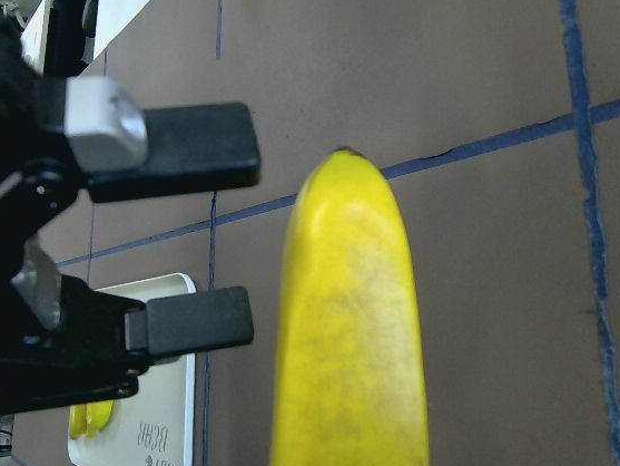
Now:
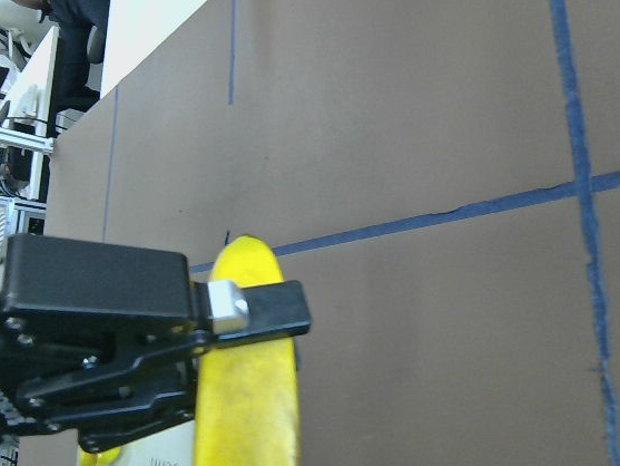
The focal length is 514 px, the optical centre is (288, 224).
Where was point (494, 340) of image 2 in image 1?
[486, 286]
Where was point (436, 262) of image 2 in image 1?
[426, 208]
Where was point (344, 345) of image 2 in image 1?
hidden
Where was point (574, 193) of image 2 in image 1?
[572, 126]
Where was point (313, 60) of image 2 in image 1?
[301, 6]
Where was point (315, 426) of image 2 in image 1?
hidden
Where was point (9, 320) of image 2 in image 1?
moved
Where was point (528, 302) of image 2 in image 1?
[521, 244]
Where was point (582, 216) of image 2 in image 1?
[580, 150]
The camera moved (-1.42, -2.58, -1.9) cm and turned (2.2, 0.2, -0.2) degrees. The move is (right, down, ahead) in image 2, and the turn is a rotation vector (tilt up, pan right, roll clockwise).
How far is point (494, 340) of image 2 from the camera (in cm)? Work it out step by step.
In image 1: (486, 286)
Lens distortion: small
With the camera's turn undone = (486, 286) rotated by (-2.2, -0.2, 0.2) degrees = (485, 307)
Disparity in y = 307 - 340 = -33 px
Pixels from centre = 307 - 224 = 83 px
Depth = (focal length * move down - pixels from centre * move ahead) / disparity = (514 * (-2.58) - 83 * (-1.9)) / (-33) = (-1326.12 - (-157.7)) / (-33) = -1168.42 / (-33) = 35.4 cm
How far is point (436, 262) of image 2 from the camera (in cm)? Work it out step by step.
In image 1: (426, 208)
Lens distortion: small
With the camera's turn undone = (426, 208) rotated by (-2.2, -0.2, 0.2) degrees = (424, 228)
Disparity in y = 228 - 262 = -34 px
Pixels from centre = 228 - 224 = 4 px
Depth = (focal length * move down - pixels from centre * move ahead) / disparity = (514 * (-2.58) - 4 * (-1.9)) / (-34) = (-1326.12 - (-7.6)) / (-34) = -1318.52 / (-34) = 38.8 cm
